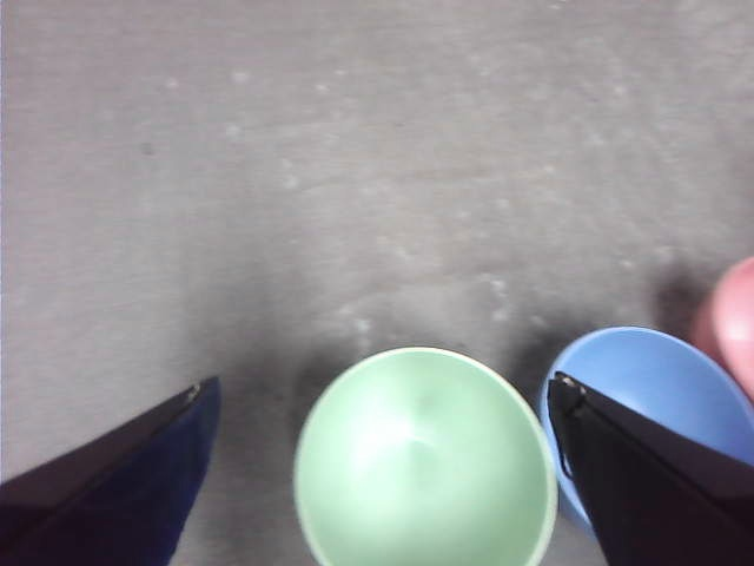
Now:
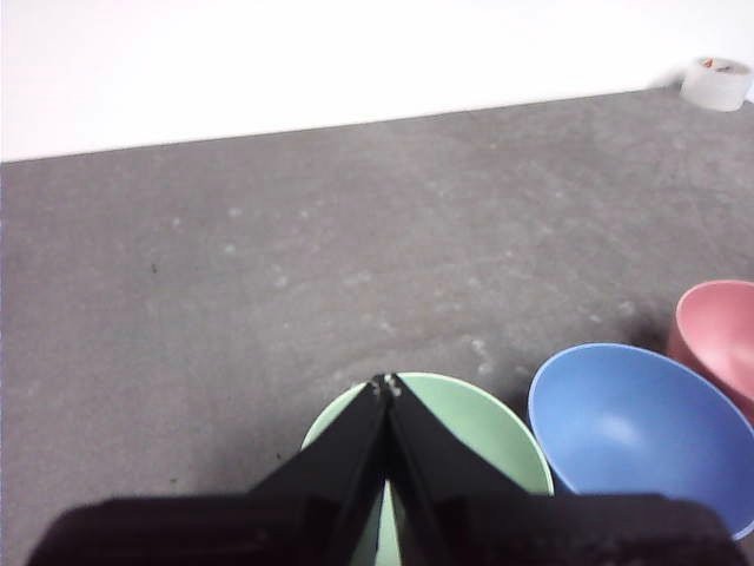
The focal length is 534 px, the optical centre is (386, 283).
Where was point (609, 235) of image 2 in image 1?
[666, 154]
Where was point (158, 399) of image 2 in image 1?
[155, 319]
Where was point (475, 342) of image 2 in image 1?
[495, 282]
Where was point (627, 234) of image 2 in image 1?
[686, 155]
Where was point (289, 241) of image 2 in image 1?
[301, 126]
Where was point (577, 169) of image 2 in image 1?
[649, 54]
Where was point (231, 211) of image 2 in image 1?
[236, 75]
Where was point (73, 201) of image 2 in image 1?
[50, 41]
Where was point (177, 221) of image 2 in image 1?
[173, 83]
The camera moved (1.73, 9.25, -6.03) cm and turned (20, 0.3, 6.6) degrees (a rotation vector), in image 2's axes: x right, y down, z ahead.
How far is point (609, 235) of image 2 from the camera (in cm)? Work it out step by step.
Match in image 1: (666, 154)
Lens distortion: small
Without the rotation = (666, 154) rotated by (-20, -0.3, -6.6) degrees = (648, 313)
Disparity in y = 313 − 235 = 78 px
Pixels from centre = 313 − 283 = 30 px
Depth = (focal length × move down − pixels from centre × move ahead) ÷ disparity = (534 × 9.25 − 30 × (-6.03)) ÷ 78 = (4939.5 − (-180.9)) ÷ 78 = 5120.4 ÷ 78 = 65.6 cm
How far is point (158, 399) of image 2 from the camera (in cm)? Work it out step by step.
Match in image 1: (155, 319)
Lens distortion: small
Without the rotation = (155, 319) rotated by (-20, -0.3, -6.6) degrees = (146, 550)
Disparity in y = 550 − 399 = 151 px
Pixels from centre = 550 − 283 = 267 px
Depth = (focal length × move down − pixels from centre × move ahead) ÷ disparity = (534 × 9.25 − 267 × (-6.03)) ÷ 151 = (4939.5 − (-1610.01)) ÷ 151 = 6549.51 ÷ 151 = 43.4 cm
